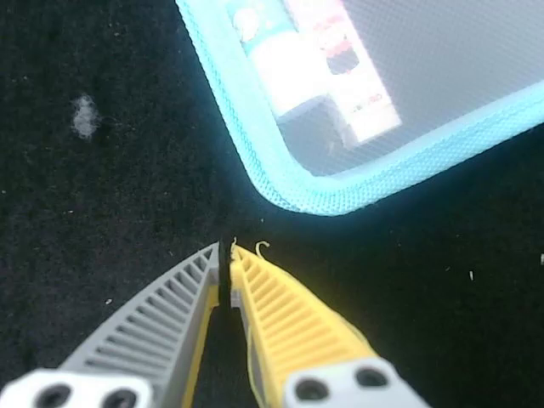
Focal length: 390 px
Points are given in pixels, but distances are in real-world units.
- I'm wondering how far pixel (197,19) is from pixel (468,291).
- ~130 mm
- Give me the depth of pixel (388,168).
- ~123 mm
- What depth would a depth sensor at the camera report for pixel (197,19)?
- ~119 mm
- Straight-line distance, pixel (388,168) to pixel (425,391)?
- ~80 mm
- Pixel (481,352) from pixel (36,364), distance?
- ~154 mm
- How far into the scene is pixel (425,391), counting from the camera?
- ~136 mm
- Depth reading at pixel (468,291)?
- ~139 mm
